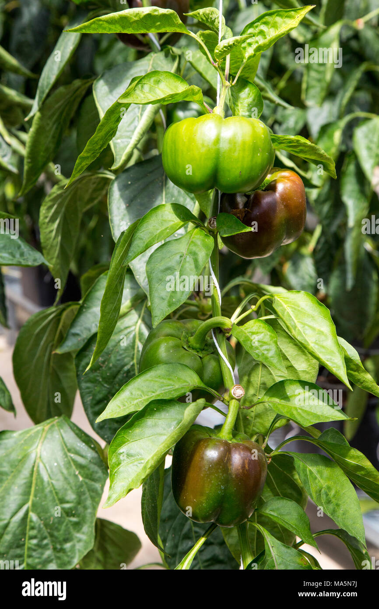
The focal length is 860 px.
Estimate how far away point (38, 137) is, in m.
0.84
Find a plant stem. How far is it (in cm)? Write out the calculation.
Position in the image: (218, 314)
Opposite edges: (214, 232), (227, 392)
Size in pixels = sqrt((227 - 214)**2 + (392 - 232)**2) = 161 px
Physical size ~ 12.4 cm
Distance = focal length * physical size / size in pixels = 860 * 12.4 / 161 = 66.2 cm
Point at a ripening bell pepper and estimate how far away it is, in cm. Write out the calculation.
Position in the image: (218, 153)
Opposite edges: (162, 154), (274, 153)
Size in pixels = sqrt((274 - 162)**2 + (154 - 153)**2) = 112 px
Physical size ~ 7.7 cm
Distance = focal length * physical size / size in pixels = 860 * 7.7 / 112 = 59.1 cm
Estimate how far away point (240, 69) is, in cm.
62.4
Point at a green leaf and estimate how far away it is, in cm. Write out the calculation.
Position in the image: (112, 292)
Opposite edges: (87, 369), (137, 220)
Size in pixels = sqrt((137 - 87)**2 + (369 - 220)**2) = 157 px
Physical size ~ 11.4 cm
Distance = focal length * physical size / size in pixels = 860 * 11.4 / 157 = 62.4 cm
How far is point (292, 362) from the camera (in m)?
0.69
